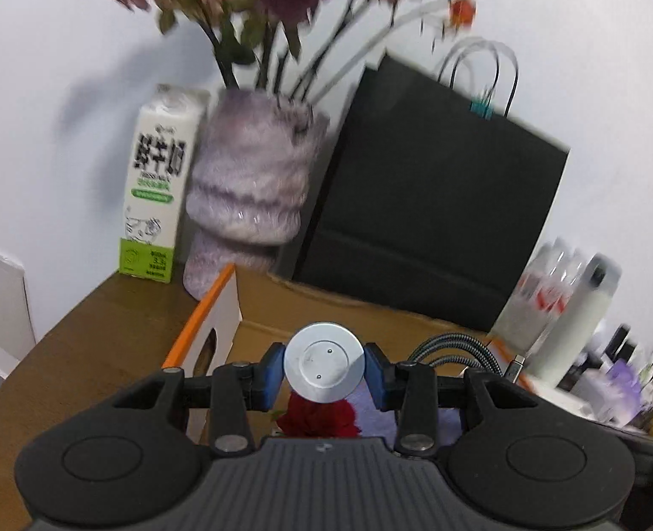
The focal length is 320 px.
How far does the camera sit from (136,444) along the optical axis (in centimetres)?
5.1

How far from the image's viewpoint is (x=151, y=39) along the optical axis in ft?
1.067

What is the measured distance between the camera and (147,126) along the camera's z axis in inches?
11.03

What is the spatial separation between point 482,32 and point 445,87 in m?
0.189

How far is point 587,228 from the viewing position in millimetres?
445

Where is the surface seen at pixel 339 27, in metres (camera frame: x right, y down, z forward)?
(0.011, -0.210, 0.223)

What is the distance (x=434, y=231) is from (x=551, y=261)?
284mm

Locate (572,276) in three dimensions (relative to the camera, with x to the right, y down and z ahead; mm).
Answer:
(430, 17, 432)

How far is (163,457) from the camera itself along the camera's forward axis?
0.160 ft

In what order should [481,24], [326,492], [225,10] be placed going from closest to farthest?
1. [326,492]
2. [225,10]
3. [481,24]

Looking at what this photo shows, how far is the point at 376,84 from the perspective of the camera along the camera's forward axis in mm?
279

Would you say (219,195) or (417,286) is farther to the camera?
(417,286)

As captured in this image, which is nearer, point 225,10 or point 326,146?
point 225,10

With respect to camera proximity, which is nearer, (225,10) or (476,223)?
(225,10)

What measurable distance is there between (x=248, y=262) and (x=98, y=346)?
0.180 m

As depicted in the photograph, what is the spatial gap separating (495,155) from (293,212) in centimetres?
23.4

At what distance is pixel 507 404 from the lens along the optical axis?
7.7 cm

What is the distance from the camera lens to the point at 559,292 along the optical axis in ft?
1.406

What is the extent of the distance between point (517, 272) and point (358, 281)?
197mm

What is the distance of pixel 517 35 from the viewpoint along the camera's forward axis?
1.067 feet

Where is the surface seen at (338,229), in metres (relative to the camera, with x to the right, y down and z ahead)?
(0.013, -0.037, 0.326)

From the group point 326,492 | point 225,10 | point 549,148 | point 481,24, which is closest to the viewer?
point 326,492

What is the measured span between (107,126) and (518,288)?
72.5 centimetres
